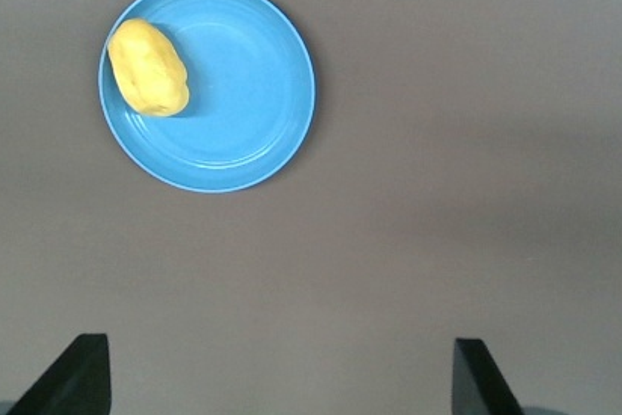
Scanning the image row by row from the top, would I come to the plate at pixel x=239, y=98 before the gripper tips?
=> Yes
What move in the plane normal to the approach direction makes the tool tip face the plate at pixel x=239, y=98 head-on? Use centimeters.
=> Left by 6.7 cm / up by 5.0 cm
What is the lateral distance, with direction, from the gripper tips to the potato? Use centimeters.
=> Left by 13.7 cm
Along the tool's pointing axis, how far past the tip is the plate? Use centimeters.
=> Approximately 39.8 cm
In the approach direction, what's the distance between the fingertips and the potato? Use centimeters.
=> Approximately 34.8 cm
